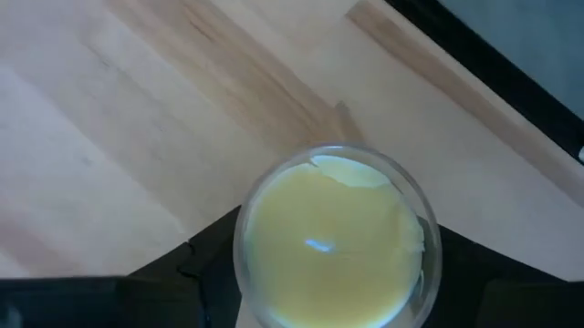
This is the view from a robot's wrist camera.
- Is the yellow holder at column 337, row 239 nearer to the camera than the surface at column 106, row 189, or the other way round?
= yellow holder at column 337, row 239
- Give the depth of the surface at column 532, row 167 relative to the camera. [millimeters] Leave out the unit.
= 163
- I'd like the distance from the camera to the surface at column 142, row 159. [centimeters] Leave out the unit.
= 13.5
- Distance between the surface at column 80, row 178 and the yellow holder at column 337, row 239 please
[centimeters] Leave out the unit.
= 11.7
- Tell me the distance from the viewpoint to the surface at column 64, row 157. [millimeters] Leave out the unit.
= 129
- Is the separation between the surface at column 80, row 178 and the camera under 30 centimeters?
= Yes
